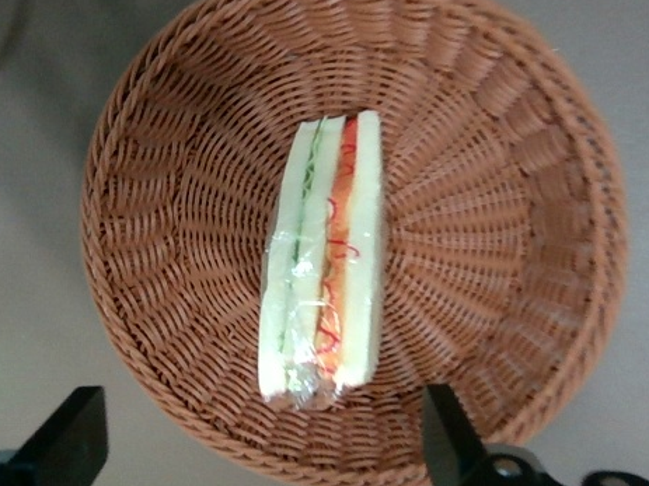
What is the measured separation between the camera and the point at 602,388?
34.4 cm

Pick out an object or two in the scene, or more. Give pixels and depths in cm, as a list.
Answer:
- sandwich (327, 255): 25.0 cm
- basket (512, 221): 31.0 cm

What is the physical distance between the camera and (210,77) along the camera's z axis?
305 millimetres

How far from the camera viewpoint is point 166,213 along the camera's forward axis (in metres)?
0.343

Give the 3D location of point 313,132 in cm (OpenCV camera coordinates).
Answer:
(-0.6, -6.0, 29.1)

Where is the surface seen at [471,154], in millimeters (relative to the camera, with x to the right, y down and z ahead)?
(83, -50, 302)

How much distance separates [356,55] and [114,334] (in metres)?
0.216

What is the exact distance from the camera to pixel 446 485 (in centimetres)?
12.3

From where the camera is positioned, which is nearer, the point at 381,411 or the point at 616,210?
the point at 616,210

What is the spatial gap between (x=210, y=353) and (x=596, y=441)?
0.255 metres

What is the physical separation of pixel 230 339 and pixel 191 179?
0.107 m

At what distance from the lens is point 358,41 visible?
0.295 meters

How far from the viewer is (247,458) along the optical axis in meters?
0.335

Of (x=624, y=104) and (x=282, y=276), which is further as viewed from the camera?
(x=624, y=104)

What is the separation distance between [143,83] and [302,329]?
154 mm

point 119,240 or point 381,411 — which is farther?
point 381,411

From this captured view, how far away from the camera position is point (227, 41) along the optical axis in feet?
0.935

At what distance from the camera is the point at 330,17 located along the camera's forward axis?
279mm
